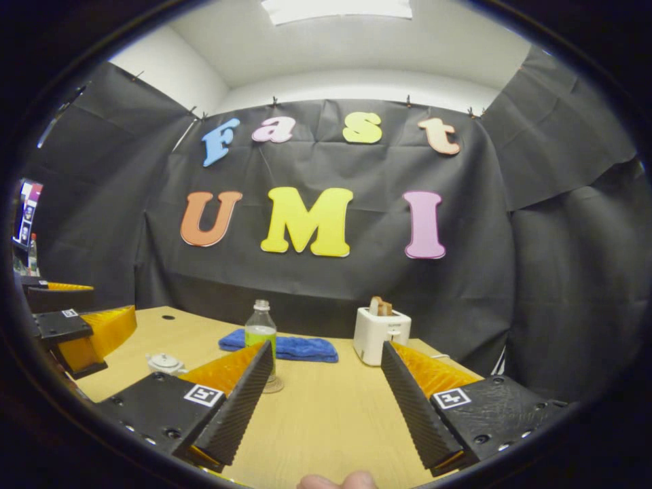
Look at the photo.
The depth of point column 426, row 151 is 917 mm.
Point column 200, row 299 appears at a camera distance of 859 mm.
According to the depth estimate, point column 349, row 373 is 465 mm from the camera.
